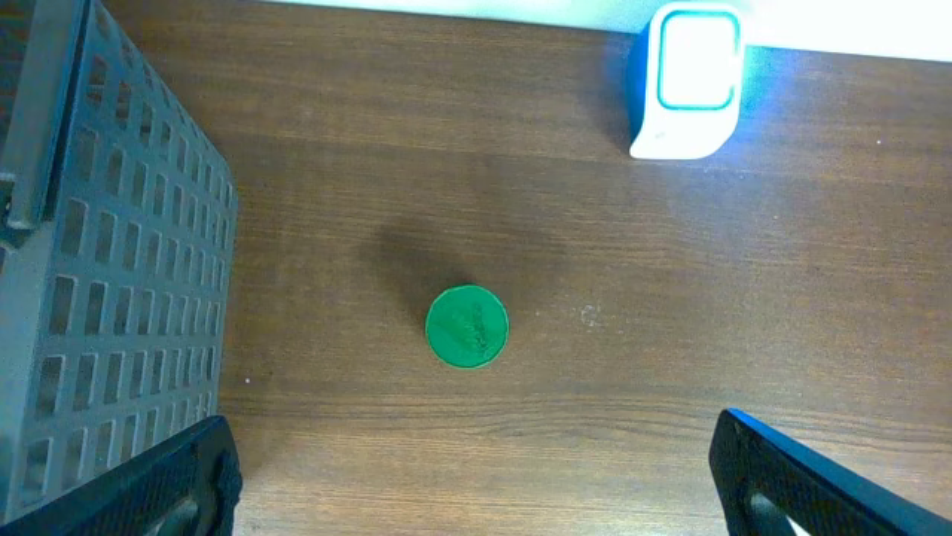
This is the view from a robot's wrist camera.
Is the basket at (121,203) located on the left relative to the gripper in this image? Reply YES or NO.
=> YES
how far forward along the gripper's axis is the basket relative to the finger tips
(Unit: centimeters)
=> 17.1 centimetres.
